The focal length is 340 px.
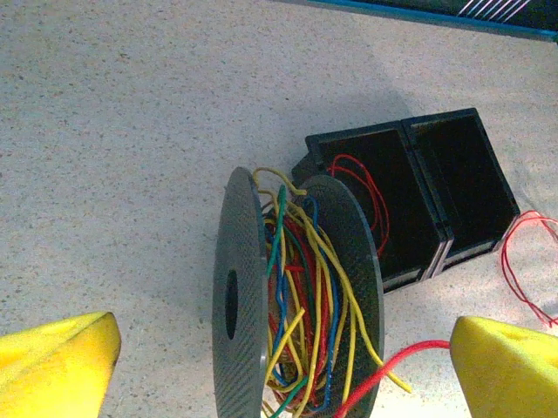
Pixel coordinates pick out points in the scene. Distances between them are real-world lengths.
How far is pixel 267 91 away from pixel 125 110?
0.169 m

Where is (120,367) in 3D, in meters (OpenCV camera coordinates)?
(-0.144, 0.145, 0.305)

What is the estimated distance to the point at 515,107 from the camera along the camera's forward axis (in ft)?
1.857

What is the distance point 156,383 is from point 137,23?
39.3 centimetres

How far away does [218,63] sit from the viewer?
0.415 meters

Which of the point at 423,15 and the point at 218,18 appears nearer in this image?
the point at 218,18

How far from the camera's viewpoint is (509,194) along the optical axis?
0.399 meters

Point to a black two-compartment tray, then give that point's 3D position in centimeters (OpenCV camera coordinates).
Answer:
[453,165], at (23.5, -5.7, 45.4)

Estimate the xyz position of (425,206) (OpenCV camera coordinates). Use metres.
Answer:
(0.155, -0.002, 0.359)

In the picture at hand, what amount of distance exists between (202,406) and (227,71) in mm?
368

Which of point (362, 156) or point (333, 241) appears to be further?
point (362, 156)

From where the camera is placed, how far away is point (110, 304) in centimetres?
31.6

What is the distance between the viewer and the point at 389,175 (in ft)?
1.302

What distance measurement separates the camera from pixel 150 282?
33.1cm

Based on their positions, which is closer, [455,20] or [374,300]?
[374,300]

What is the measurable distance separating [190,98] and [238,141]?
7.4cm

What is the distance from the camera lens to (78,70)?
1.183 ft

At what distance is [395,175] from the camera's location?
0.388m
